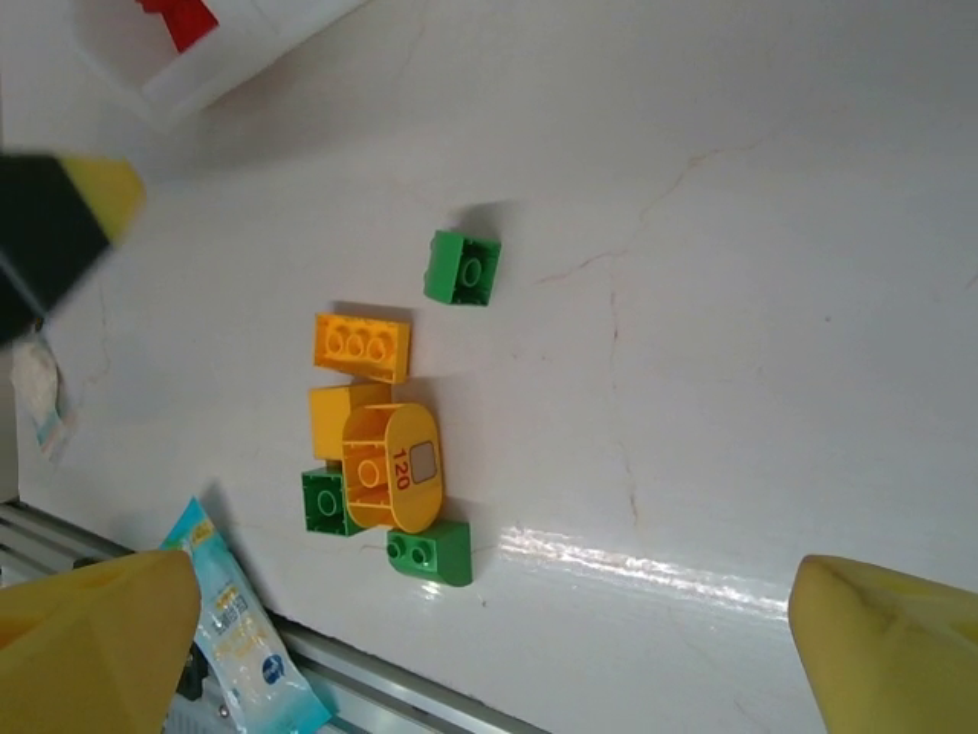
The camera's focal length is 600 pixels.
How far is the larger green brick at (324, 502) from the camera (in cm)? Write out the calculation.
Physical span ≈ 3.6 cm
Opposite edges: (312, 469), (337, 535)
Apparent span = sqrt((337 - 312)^2 + (535 - 469)^2) = 71 px
Distance = focal length * physical span / apparent span = 600 * 3.6 / 71 = 30.4 cm
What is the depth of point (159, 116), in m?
0.383
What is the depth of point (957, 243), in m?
0.193
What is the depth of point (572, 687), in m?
0.280
